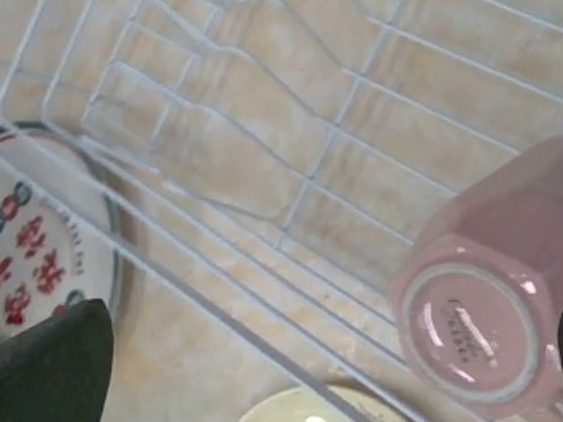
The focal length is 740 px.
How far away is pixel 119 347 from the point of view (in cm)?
48.3

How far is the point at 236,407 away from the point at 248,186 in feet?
0.420

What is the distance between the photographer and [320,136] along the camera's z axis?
0.420 metres

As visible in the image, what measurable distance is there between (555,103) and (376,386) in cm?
16.6

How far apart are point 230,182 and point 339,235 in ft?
0.267

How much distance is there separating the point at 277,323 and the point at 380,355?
0.066 m

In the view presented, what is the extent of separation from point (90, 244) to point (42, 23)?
0.577 feet

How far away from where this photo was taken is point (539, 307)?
20.9cm

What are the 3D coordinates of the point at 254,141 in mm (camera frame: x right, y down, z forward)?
(-14, -41, 438)

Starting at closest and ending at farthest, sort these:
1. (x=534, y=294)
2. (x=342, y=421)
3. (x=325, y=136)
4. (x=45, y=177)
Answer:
(x=534, y=294) → (x=342, y=421) → (x=325, y=136) → (x=45, y=177)

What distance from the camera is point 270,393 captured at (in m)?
0.419

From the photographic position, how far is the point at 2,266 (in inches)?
21.28

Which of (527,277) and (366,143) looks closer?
(527,277)

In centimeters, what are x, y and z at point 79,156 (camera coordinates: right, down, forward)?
(-13.4, -3.6, 51.7)

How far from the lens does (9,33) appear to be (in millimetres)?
576

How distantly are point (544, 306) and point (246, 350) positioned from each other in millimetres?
246

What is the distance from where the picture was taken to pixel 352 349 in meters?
0.395

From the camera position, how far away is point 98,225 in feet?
1.619

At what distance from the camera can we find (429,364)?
23.8 cm

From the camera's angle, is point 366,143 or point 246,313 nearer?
point 366,143

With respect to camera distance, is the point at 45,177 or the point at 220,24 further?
the point at 45,177

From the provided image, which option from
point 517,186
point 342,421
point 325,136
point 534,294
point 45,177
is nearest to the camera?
point 534,294

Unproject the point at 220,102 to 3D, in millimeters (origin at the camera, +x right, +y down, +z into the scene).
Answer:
(-36, -67, 461)
